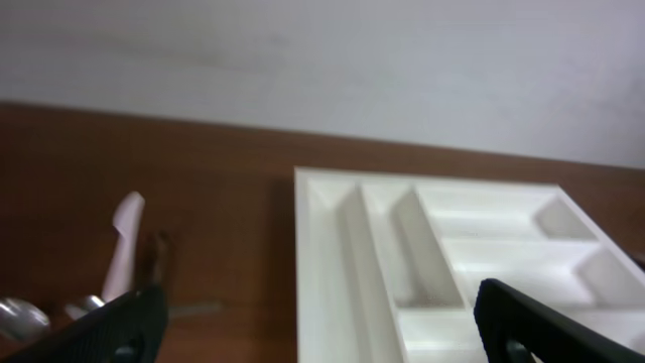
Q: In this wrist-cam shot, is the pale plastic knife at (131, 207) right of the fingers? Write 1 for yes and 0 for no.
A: 0
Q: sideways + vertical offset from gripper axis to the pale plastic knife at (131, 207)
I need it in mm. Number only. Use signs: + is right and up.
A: -262, -153
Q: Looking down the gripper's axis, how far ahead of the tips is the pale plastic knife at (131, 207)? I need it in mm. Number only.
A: 311
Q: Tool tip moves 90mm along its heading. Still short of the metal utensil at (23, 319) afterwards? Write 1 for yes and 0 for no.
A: 1
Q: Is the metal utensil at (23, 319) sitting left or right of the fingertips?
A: left
